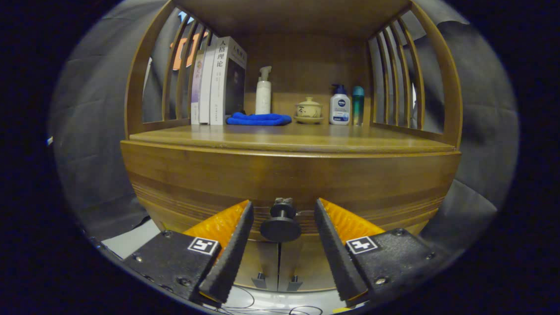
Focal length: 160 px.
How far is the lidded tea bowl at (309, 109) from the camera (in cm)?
43.5
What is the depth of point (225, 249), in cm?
6.5
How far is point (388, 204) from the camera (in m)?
0.147
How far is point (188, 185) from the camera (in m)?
0.155
